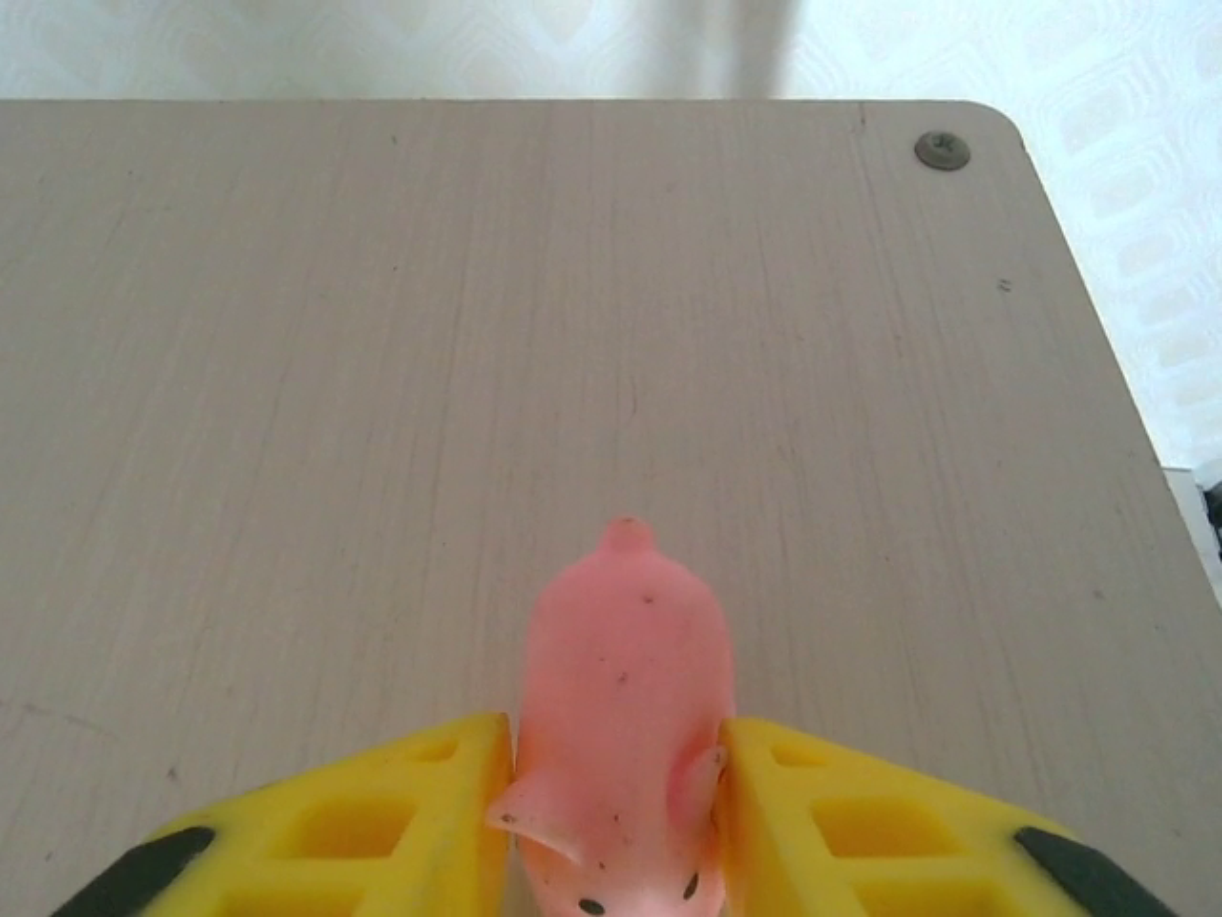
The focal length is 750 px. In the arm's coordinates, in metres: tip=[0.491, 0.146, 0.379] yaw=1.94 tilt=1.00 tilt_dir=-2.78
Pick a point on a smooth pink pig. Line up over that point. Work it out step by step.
Smooth pink pig: at (631, 660)
Spot straight below the gripper: (615, 754)
Error right in the image: about 0.002 m
Error up in the image: about 0.008 m
Image right, in the arm's axes = (cos(yaw), sin(yaw)) = (cos(1.94), sin(1.94)) = (-0.361, 0.933)
Image up, in the arm's axes = (-sin(yaw), cos(yaw)) = (-0.933, -0.361)
Move = error right * image right + error up * image up = 0.002 * (-0.361, 0.933) + 0.008 * (-0.933, -0.361) = (-0.008, -0.001) m
New position = tip + move = (0.491, 0.146) + (-0.008, -0.001) = (0.483, 0.145) m
Length of the move = sqrt((-0.008)^2 + (-0.001)^2) = 0.008 m
Already lined up (within 0.02 m)? 0.008 < 0.02, so yes
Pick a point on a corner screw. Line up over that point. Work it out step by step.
Corner screw: at (944, 151)
Spot straight below the gripper: (615, 754)
Error right in the image: about 0.075 m
Error up in the image: about 0.132 m
Image right, in the arm's axes = (cos(yaw), sin(yaw)) = (cos(1.94), sin(1.94)) = (-0.361, 0.933)
Image up, in the arm's axes = (-sin(yaw), cos(yaw)) = (-0.933, -0.361)
Move = error right * image right + error up * image up = 0.075 * (-0.361, 0.933) + 0.132 * (-0.933, -0.361) = (-0.150, 0.022) m
New position = tip + move = (0.491, 0.146) + (-0.150, 0.022) = (0.341, 0.168) m
Length of the move = sqrt((-0.150)^2 + 0.022^2) = 0.152 m
Already lined up (within 0.02 m)? 0.152 >= 0.02, so no
